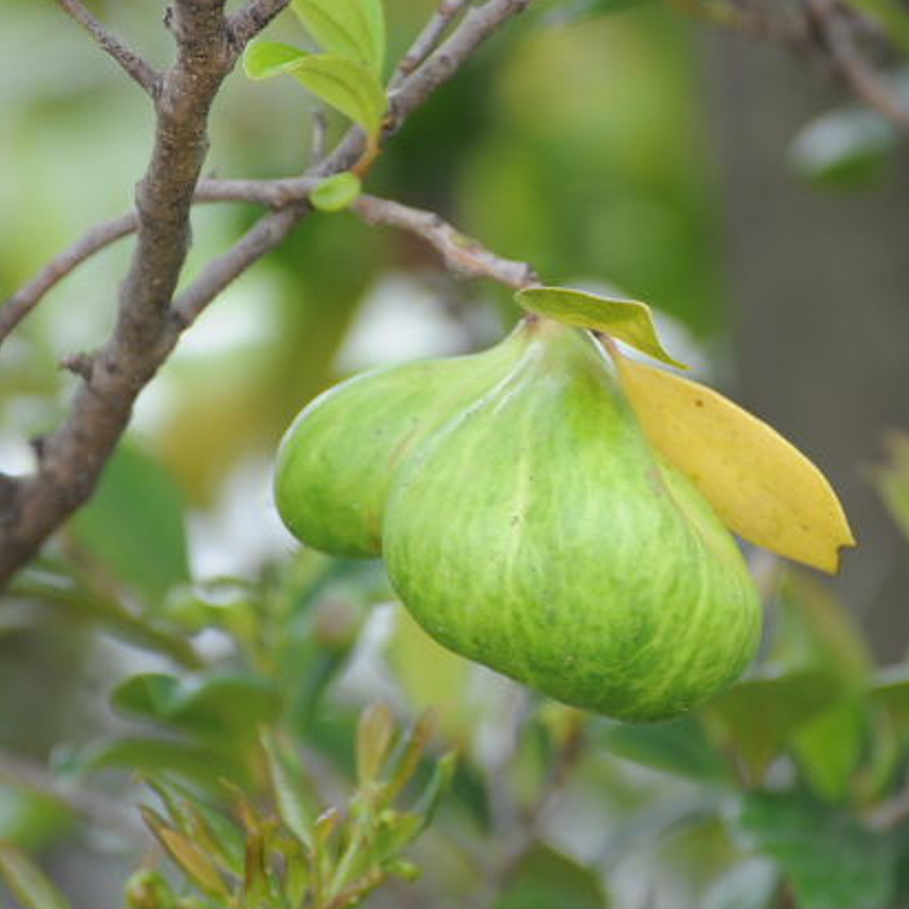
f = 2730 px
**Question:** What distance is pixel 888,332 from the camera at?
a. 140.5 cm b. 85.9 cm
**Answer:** b

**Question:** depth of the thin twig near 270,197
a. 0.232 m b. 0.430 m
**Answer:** b

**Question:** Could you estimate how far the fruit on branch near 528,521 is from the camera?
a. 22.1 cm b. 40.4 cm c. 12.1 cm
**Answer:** b

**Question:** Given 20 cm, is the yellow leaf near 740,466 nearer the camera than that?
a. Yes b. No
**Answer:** b

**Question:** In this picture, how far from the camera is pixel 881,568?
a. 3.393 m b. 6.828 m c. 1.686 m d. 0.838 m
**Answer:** d

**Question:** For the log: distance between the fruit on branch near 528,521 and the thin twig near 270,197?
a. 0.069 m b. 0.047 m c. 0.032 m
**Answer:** a

